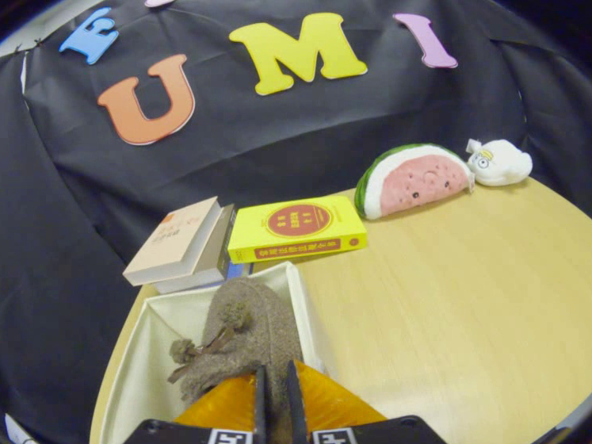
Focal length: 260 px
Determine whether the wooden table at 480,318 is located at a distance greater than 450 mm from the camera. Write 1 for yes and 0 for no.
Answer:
0
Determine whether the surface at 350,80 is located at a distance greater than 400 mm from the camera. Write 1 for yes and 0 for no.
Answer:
1
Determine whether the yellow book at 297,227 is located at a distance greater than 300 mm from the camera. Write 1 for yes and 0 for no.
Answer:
1
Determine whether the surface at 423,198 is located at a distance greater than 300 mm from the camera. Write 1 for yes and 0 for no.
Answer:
1
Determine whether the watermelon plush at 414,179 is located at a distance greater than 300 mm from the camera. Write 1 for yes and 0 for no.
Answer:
1
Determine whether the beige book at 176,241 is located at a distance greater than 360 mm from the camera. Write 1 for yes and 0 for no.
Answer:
1
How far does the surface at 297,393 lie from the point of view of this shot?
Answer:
90 mm
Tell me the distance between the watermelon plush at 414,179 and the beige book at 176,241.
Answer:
540 mm
